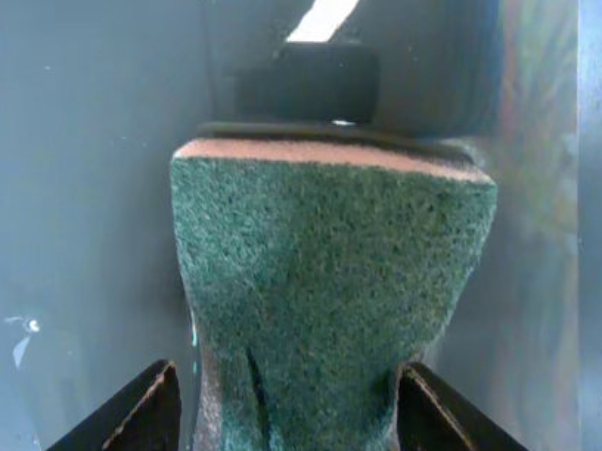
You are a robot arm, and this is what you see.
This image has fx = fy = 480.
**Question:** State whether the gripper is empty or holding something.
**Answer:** Holding something

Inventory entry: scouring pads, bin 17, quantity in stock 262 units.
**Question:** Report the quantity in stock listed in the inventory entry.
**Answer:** The quantity in stock is 262 units.

**Question:** For the log: distance between the green scouring sponge at <326, 288> and the spot at <528, 105>? (in centimeters) A rough figure will do.
**Answer:** 6cm

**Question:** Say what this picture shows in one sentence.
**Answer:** A gripper with two dark fingers holds a green scouring sponge with a pinkish edge against a shiny grey surface.

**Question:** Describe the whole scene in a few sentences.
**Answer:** A close-up view shows a dark green, rough-textured pad with a pinkish layer along its top edge, held between two dark gripper fingers at the bottom. Behind it is a smooth, glossy grey surface with bright reflections. A vertical band on the right side has a faint, multicoloured sheen.

